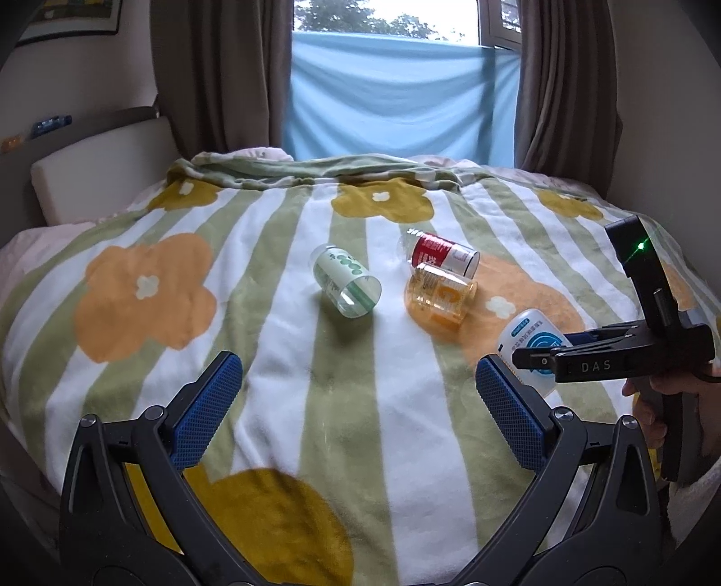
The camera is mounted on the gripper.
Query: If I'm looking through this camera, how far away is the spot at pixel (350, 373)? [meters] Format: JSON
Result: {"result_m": 0.286}
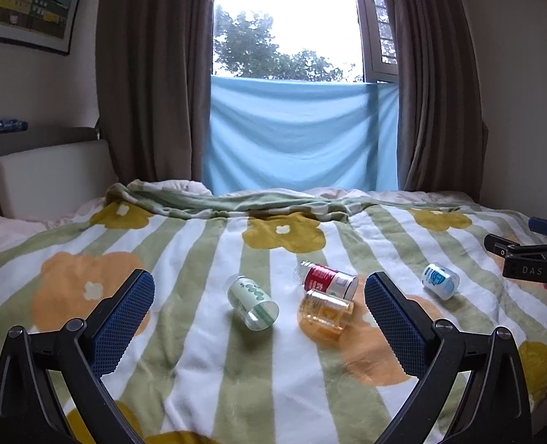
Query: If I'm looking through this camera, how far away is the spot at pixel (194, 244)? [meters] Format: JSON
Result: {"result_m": 0.645}
